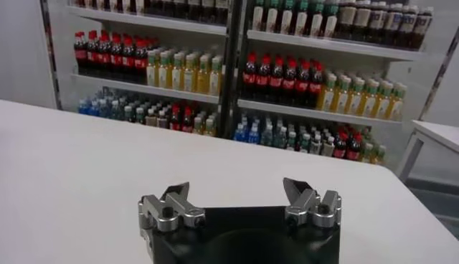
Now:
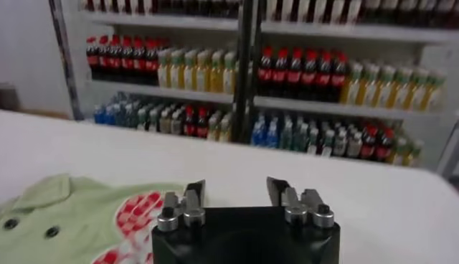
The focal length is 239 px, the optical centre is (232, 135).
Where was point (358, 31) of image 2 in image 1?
[334, 44]
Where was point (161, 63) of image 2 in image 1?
[150, 62]
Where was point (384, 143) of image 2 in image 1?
[354, 146]
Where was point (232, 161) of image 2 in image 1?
[219, 152]
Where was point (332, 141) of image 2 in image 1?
[308, 144]
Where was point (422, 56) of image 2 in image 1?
[388, 70]
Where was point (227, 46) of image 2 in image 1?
[214, 50]
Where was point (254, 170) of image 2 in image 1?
[238, 159]
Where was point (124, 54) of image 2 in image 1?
[113, 51]
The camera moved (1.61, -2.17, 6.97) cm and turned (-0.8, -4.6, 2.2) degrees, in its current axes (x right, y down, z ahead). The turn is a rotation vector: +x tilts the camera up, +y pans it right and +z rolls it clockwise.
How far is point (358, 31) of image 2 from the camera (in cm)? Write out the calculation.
Same point in image 1: (334, 44)
Lens distortion: small
With the camera's turn undone = (334, 44) rotated by (0.8, 4.6, -2.2) degrees = (354, 32)
Disparity in x = 354 - 358 = -4 px, too small to triangulate
Estimated depth ≈ 103.3 cm
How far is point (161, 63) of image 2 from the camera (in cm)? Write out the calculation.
Same point in image 1: (150, 62)
Lens distortion: small
With the camera's turn undone = (150, 62) rotated by (0.8, 4.6, -2.2) degrees = (168, 63)
Disparity in x = 168 - 161 = 7 px, too small to triangulate
Estimated depth ≈ 126.5 cm
